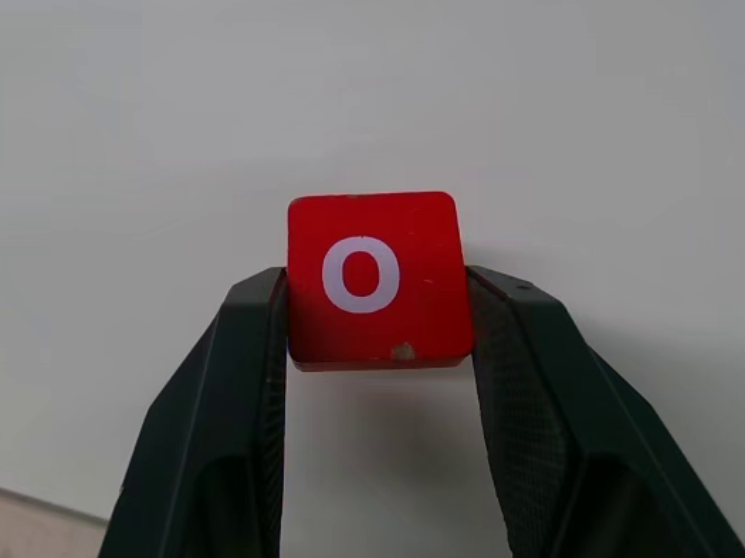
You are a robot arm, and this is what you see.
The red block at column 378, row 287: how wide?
About 3.0 cm.
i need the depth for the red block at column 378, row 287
About 9.5 cm.
